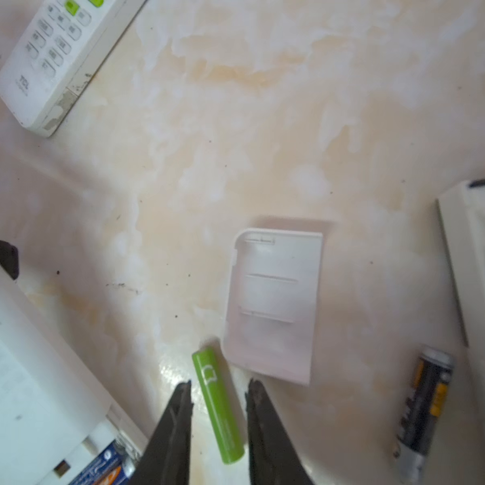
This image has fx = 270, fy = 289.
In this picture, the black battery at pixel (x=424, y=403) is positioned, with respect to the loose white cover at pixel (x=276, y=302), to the right.
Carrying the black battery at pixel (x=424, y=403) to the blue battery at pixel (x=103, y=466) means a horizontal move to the left in the frame.
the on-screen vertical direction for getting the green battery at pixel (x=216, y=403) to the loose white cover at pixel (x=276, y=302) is up
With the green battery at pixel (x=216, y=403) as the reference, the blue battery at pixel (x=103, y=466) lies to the left in the picture.
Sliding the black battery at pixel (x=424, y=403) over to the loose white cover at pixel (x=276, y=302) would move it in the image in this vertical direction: up.
